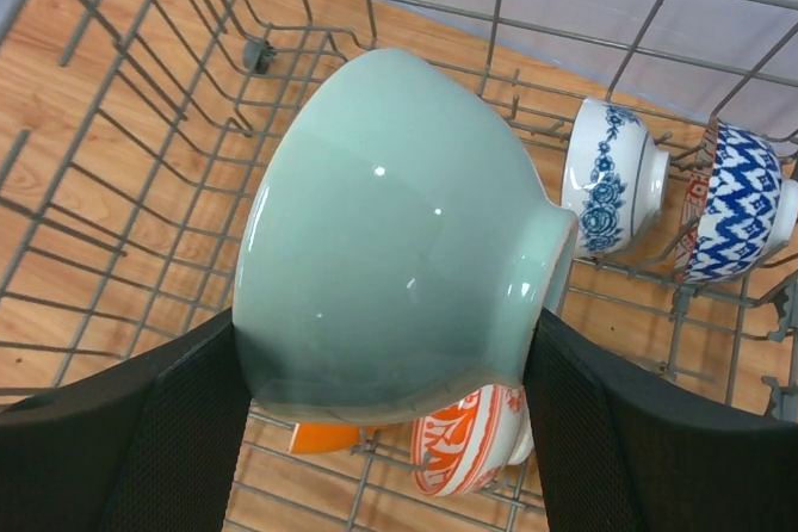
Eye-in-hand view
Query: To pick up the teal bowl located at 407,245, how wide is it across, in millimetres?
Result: Approximately 71 millimetres.
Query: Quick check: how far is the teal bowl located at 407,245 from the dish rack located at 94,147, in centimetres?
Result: Approximately 51 centimetres.
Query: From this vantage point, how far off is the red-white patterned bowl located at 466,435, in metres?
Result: Approximately 0.30 metres.
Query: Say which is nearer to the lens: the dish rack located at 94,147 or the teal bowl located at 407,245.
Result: The teal bowl.
